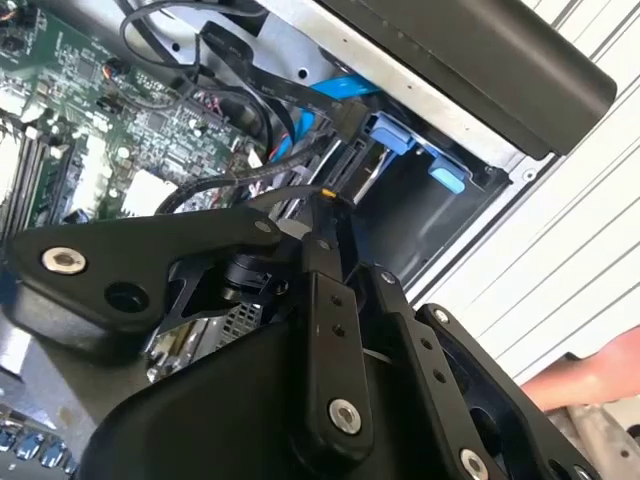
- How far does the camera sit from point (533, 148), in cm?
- 15.3 cm
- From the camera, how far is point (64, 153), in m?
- 0.318 m
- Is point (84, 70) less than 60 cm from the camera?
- yes
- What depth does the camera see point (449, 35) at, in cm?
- 13.6 cm
